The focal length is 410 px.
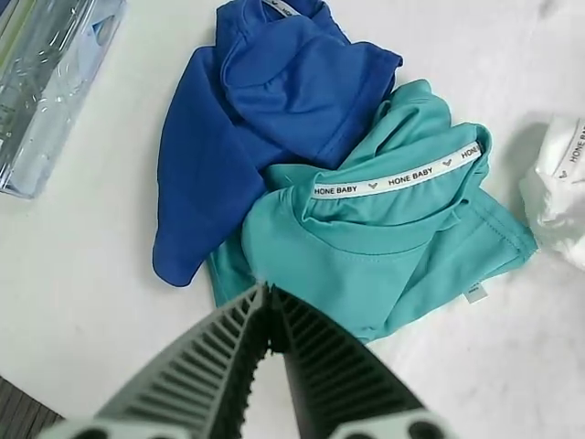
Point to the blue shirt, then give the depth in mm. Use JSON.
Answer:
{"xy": [266, 101], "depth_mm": 303}

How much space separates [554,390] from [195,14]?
0.413m

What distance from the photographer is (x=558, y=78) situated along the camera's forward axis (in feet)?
0.982

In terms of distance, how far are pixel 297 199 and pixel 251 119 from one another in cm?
7.3

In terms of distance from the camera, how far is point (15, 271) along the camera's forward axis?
383 millimetres

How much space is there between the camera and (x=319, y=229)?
0.268m

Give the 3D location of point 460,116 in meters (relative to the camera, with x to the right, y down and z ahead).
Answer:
(0.125, -0.078, 0.311)

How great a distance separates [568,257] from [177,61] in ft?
1.149

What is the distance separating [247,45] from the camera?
30.4cm

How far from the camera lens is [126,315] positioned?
0.351 meters

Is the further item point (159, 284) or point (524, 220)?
point (159, 284)

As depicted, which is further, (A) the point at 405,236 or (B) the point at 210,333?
(A) the point at 405,236

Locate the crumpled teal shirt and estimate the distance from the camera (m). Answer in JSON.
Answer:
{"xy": [366, 248], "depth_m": 0.263}

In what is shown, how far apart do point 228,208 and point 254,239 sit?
1.13 inches

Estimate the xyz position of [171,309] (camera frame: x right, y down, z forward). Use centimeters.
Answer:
(-10.2, 7.4, 34.2)

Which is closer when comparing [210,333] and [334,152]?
[210,333]

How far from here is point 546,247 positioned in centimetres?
28.4

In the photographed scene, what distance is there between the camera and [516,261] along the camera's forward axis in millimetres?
279

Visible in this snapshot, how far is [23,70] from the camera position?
14.08 inches
